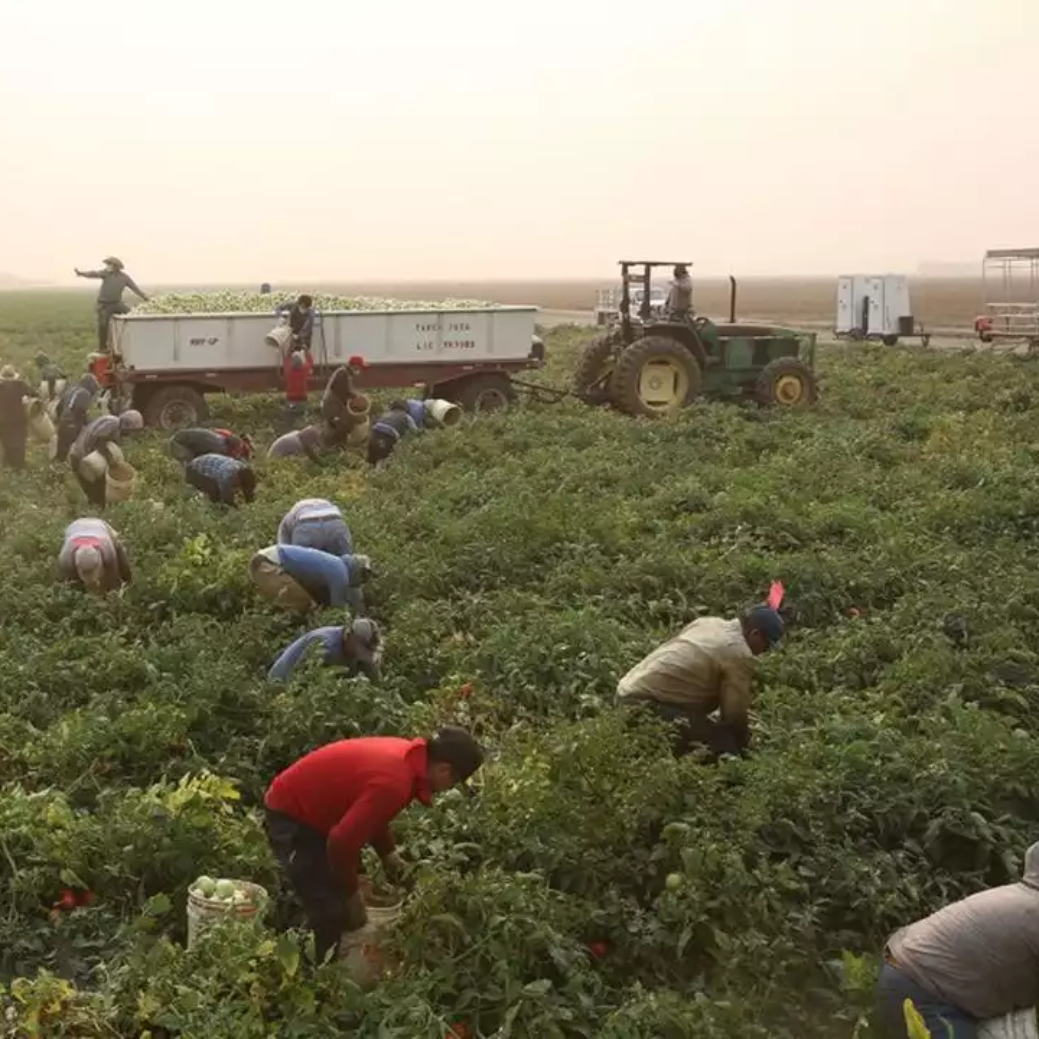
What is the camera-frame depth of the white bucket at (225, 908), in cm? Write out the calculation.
Edges: (187, 927), (268, 893)
Physical size across the line of sight ≈ 32.1 cm
Apparent size = √((268 - 187)² + (927 - 893)²) = 88 px
Focal length ≈ 1390 px
Distance = focal length · physical size / apparent size = 1390 · 32.1 / 88 = 507.0 cm
